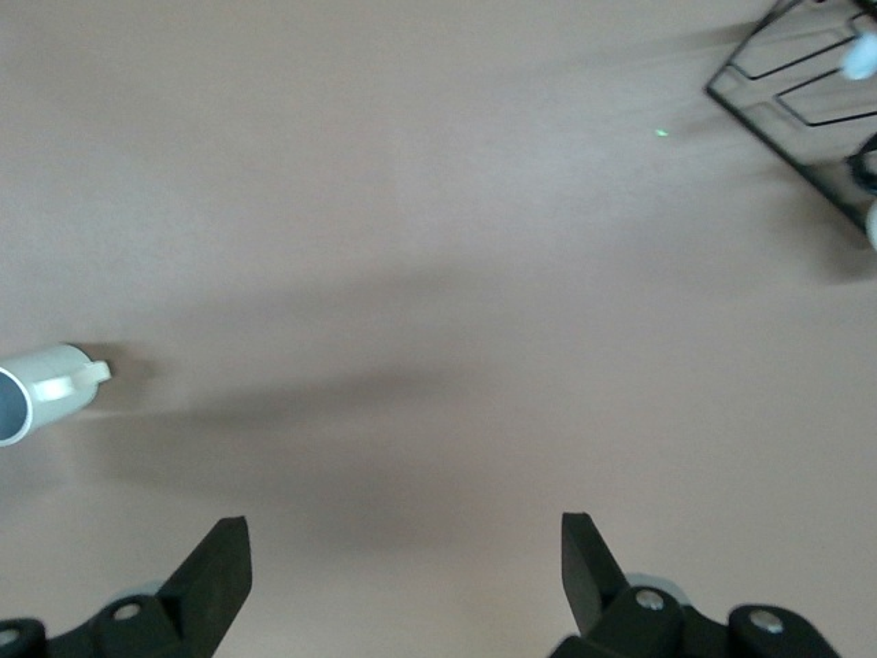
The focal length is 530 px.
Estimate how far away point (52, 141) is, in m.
0.534
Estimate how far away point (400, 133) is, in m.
0.505
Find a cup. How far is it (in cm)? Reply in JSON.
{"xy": [50, 383], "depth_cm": 50.1}
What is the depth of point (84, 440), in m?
0.607
